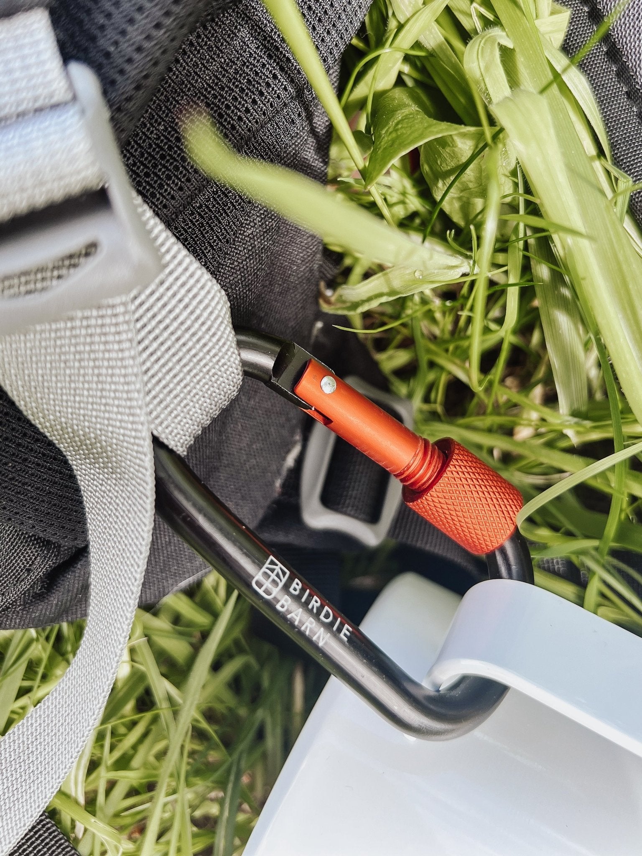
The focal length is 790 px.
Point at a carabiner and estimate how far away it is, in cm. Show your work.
Location: (308, 601)
Endpoints: (240, 334), (455, 734)
Size in pixels = √((455 − 240)² + (734 − 334)²) = 454 px
Actual size ≈ 6.7 cm
Distance from the camera = focal length × actual size ÷ size in pixels = 790 × 6.7 ÷ 454 = 11.7 cm
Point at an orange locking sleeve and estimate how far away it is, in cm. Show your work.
Location: (419, 464)
Endpoints: (302, 377), (511, 534)
Size in pixels = √((511 − 302)² + (534 − 377)²) = 261 px
Actual size ≈ 4.1 cm
Distance from the camera = focal length × actual size ÷ size in pixels = 790 × 4.1 ÷ 261 = 12.4 cm
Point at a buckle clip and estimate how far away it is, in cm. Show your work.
Location: (321, 467)
Endpoints: (335, 531), (369, 383)
Size in pixels = √((369 − 335)² + (531 − 383)²) = 152 px
Actual size ≈ 3.2 cm
Distance from the camera = focal length × actual size ÷ size in pixels = 790 × 3.2 ÷ 152 = 16.6 cm
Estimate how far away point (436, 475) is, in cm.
12.3
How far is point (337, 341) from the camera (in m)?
0.169
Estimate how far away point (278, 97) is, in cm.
10.6
